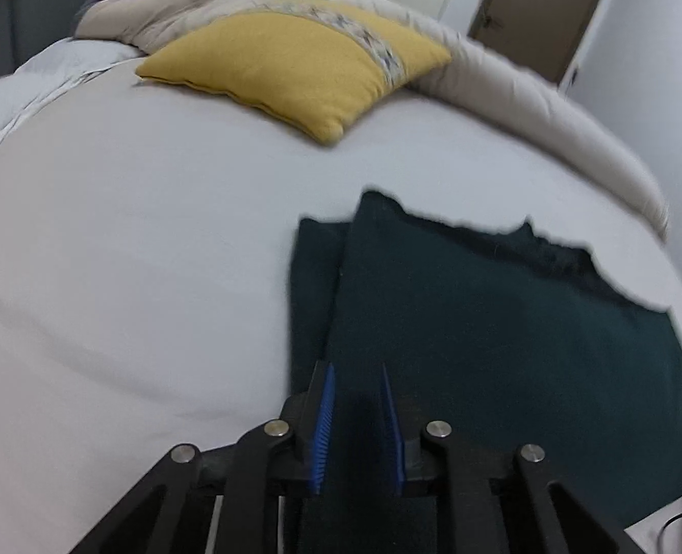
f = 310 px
1. Does the camera see the dark green knitted garment @ (499, 342) from a shorter distance than the surface at (540, 253)? Answer yes or no.
Yes.
2. What's the spatial distance between the rolled beige duvet @ (534, 86) and the dark green knitted garment @ (499, 342)?
63.0 cm or so.
3. Checking: how far is the rolled beige duvet @ (534, 86) from my camera right now?
Around 48.5 cm.
4. Tell me if the surface at (342, 159) is beyond 40 cm from the camera. Answer yes or no.
No.
5. Report the depth value at the yellow cushion @ (295, 61).
The yellow cushion @ (295, 61) sits about 31.8 cm away.
6. Estimate, in the real 3D scene, the distance from the surface at (482, 78) to the surface at (362, 426).
About 66.1 cm apart.
7. Compute the depth of the surface at (271, 508) in camera coordinates.
5.2 cm.
8. Estimate depth: the white bed sheet @ (126, 266).
Maybe 17.4 cm.
